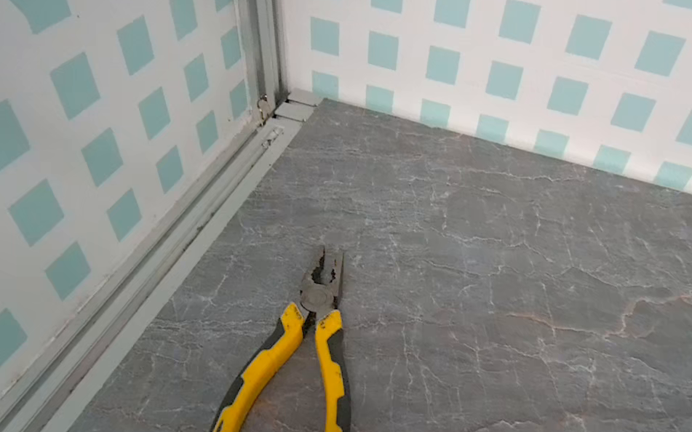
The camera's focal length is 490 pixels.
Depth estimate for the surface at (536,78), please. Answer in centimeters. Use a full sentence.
Seen from the camera, the surface at (536,78) lies at a depth of 44.6 centimeters.
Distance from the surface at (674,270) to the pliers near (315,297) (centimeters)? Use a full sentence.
A string stretched from the pliers near (315,297) to the surface at (674,270) would measure 26.9 centimeters.
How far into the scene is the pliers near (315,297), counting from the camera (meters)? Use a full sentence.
In this image, the depth of the pliers near (315,297) is roughly 0.295 meters.
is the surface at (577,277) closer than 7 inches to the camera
no
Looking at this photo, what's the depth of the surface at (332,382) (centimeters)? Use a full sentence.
The surface at (332,382) has a depth from the camera of 25.2 centimeters.
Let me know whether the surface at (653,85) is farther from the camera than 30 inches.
no
